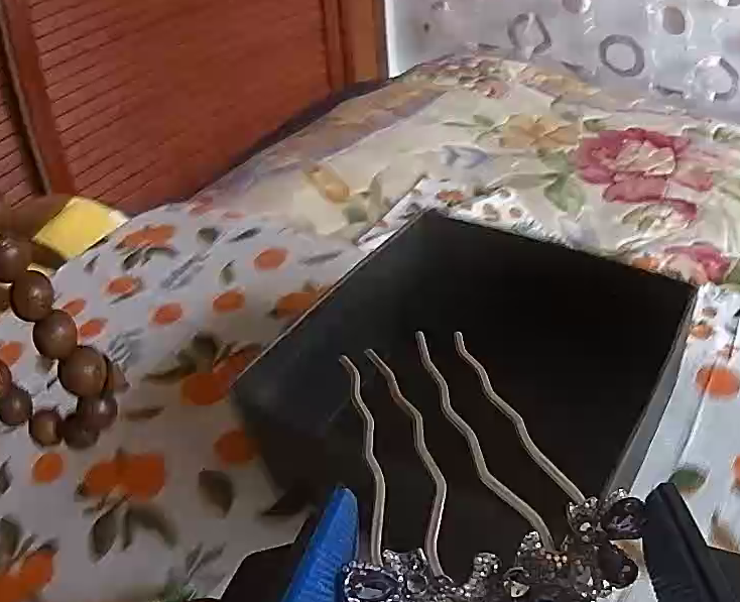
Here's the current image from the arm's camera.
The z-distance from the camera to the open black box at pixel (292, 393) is 0.23 m.
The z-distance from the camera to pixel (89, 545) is 0.23 m.
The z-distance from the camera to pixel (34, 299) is 0.14 m.
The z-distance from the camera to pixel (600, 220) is 0.87 m.
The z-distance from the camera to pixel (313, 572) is 0.09 m.
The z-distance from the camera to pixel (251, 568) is 0.09 m.
